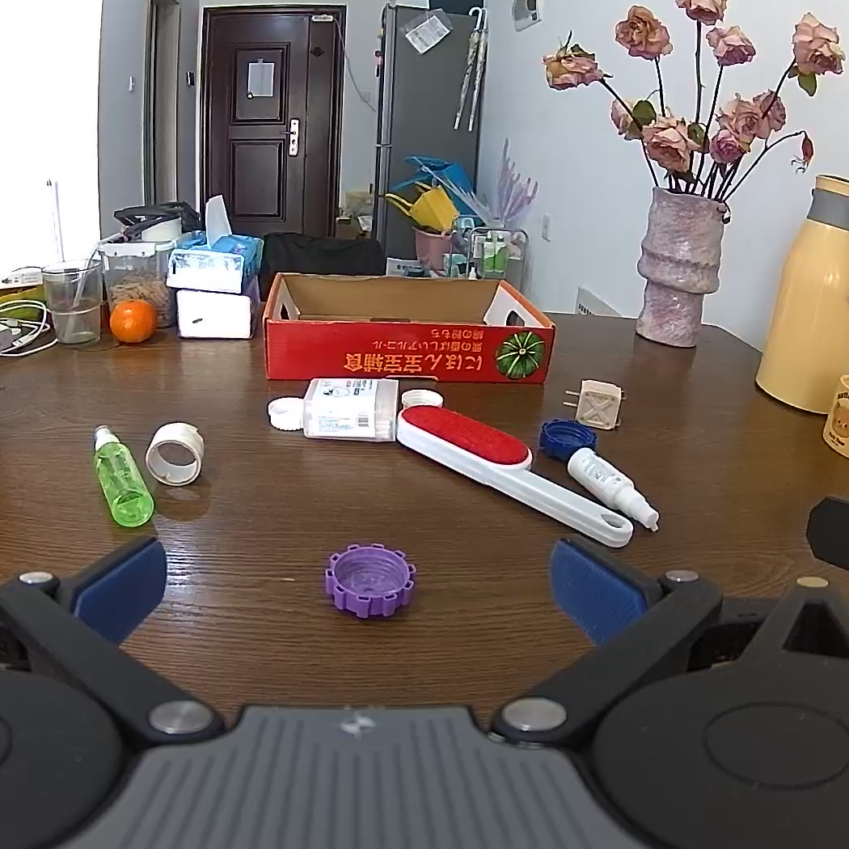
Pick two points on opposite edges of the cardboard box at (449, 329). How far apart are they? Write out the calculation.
Real size: about 32.4 cm
Endpoints: (264, 326), (554, 331)
Size in pixels = sqrt((554 - 264)^2 + (331 - 326)^2) = 290 px
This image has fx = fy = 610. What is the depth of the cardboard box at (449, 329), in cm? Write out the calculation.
Depth = focal length * real size / size in pixels = 610 * 32.4 / 290 = 68.2 cm
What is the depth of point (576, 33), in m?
1.737
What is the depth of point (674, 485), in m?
0.492
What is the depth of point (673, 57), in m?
1.185
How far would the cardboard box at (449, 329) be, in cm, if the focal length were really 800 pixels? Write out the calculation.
Depth = focal length * real size / size in pixels = 800 * 32.4 / 290 = 89.4 cm
